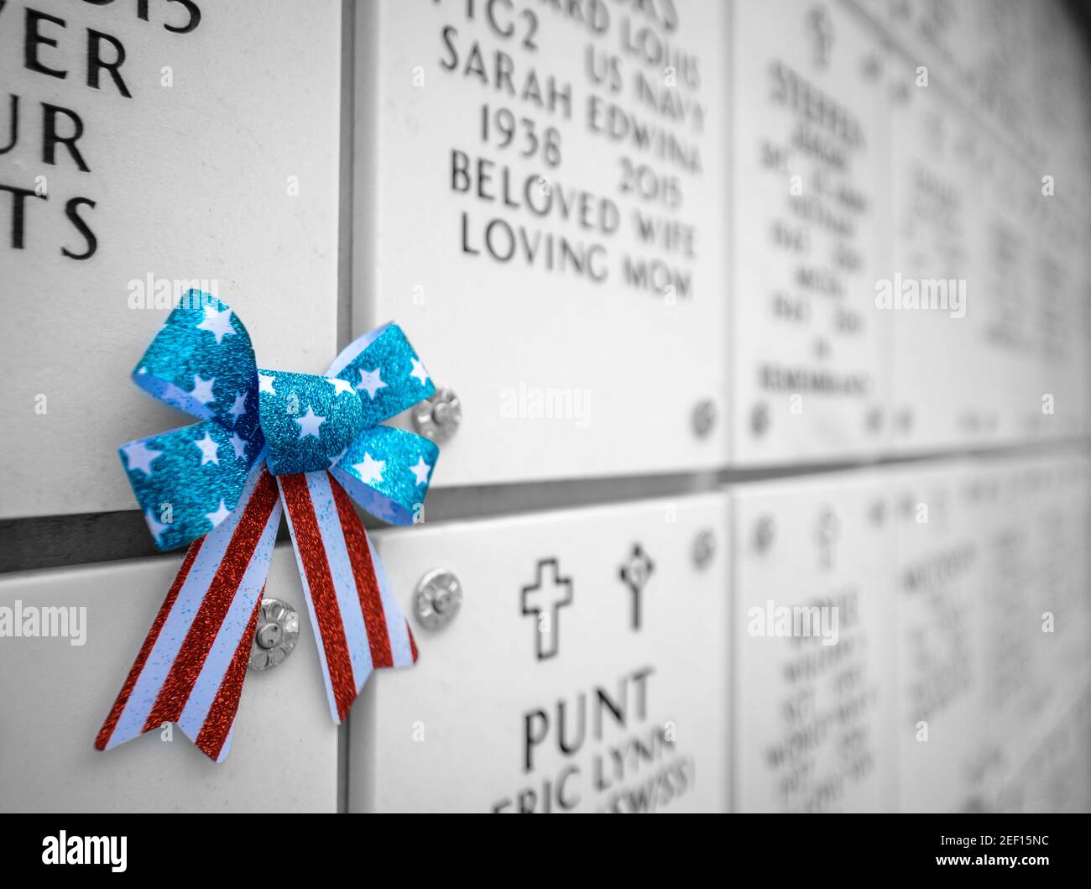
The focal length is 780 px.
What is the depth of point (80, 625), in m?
0.301
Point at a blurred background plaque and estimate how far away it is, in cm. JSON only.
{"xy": [813, 645], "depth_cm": 70.4}
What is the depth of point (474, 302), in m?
0.426
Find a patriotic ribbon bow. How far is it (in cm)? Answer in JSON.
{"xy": [246, 509], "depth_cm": 33.3}
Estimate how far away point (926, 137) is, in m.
0.910
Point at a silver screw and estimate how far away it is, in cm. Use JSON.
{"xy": [274, 634], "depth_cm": 34.5}
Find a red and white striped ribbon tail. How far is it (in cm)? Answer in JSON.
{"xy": [204, 630], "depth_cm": 32.0}
